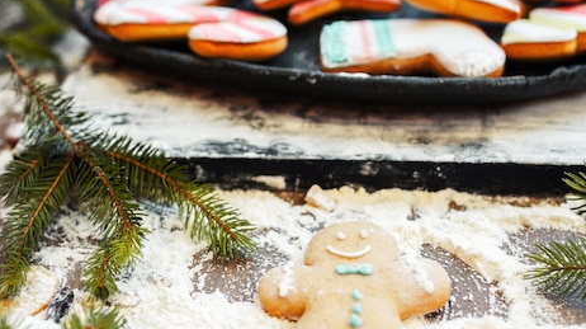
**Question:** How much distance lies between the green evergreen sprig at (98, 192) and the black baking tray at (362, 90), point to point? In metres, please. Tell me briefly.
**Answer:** ~0.136 m

